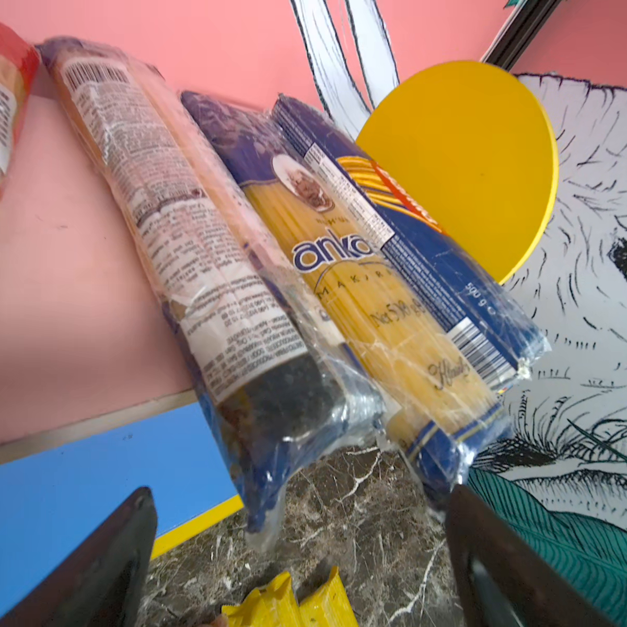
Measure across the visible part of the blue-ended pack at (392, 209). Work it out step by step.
True size ≈ 24.7 cm
Endpoints: (305, 103), (529, 376)
Size in the image = √((529 - 305)² + (376 - 103)²) = 353 px
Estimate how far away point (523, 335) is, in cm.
21.4
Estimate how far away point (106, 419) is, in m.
0.117
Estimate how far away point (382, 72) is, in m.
0.478
